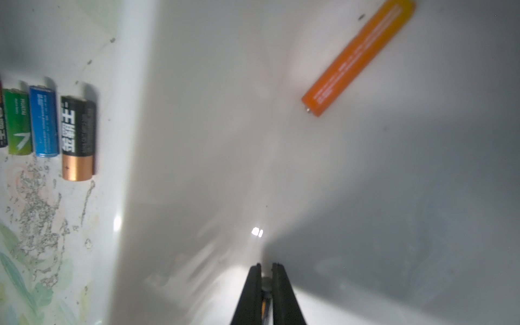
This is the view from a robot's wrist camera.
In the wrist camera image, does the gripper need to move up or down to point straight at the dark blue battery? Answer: In the picture, up.
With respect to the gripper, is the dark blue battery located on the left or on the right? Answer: The dark blue battery? left.
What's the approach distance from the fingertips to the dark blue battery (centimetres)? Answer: Around 6 cm forward.
